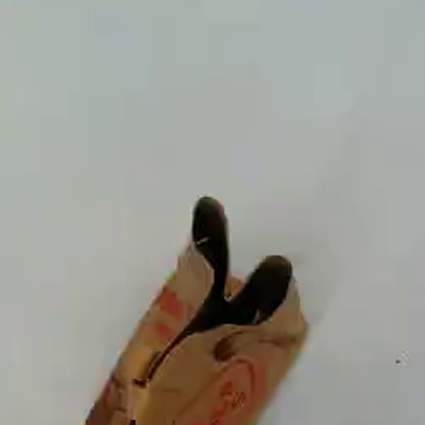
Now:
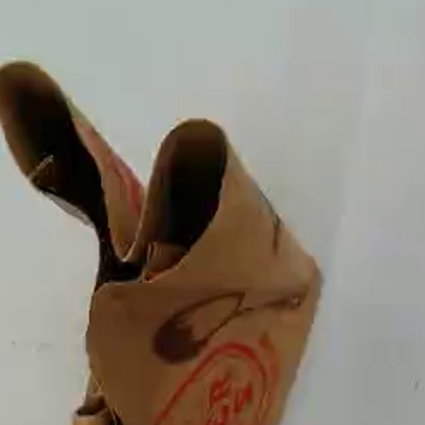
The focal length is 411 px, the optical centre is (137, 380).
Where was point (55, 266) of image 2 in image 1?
[110, 270]
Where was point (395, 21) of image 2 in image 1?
[399, 165]
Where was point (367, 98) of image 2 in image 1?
[367, 212]
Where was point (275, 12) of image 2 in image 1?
[317, 136]
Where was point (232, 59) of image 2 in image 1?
[280, 159]
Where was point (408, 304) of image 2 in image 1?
[364, 366]
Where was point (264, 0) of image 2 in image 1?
[312, 125]
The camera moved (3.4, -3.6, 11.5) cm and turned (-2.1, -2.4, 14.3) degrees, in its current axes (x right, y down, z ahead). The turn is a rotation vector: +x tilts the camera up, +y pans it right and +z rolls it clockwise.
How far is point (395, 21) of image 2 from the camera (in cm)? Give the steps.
Match in image 1: (399, 165)
Lens distortion: too large to triangulate
Estimated depth: about 33.2 cm
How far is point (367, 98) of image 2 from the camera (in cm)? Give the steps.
Match in image 1: (367, 212)
Lens distortion: too large to triangulate
Estimated depth: about 35.1 cm
